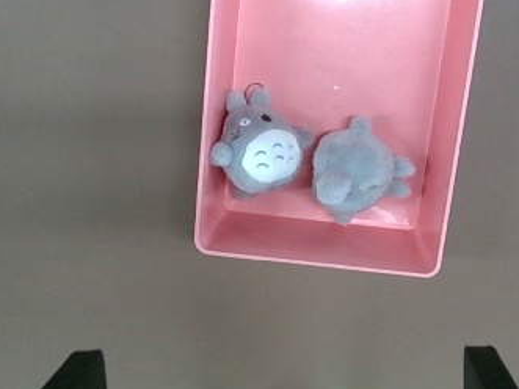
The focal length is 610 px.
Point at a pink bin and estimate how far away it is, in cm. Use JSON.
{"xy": [337, 57], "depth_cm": 65.0}
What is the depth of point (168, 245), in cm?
70.2
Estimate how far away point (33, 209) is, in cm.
69.5
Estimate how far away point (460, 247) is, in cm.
69.6
